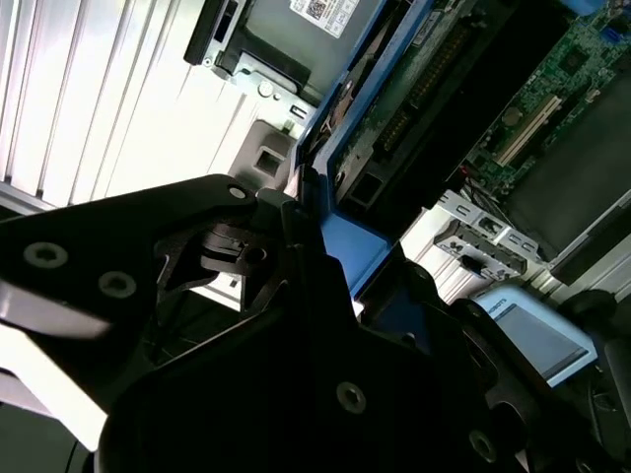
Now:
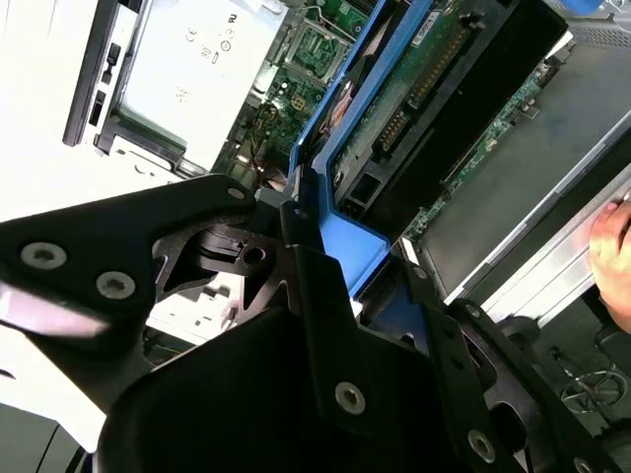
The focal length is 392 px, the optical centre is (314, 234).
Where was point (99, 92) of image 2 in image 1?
[229, 2]
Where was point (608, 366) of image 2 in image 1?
out of view
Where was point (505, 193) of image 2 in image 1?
[625, 139]
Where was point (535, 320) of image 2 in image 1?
[612, 294]
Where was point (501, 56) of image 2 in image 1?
moved
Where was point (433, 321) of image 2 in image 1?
on the gripper
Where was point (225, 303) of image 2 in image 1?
hidden
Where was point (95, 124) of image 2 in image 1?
[220, 40]
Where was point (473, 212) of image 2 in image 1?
[580, 164]
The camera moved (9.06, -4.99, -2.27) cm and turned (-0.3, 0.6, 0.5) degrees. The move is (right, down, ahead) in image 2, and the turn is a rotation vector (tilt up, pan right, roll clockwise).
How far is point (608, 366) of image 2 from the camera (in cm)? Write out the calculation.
Match in image 1: out of view, so can't triangulate
Depth by eye: about 164.7 cm
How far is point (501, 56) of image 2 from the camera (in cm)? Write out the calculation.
Match in image 1: it moved, so can't triangulate
Depth by eye: about 11.2 cm
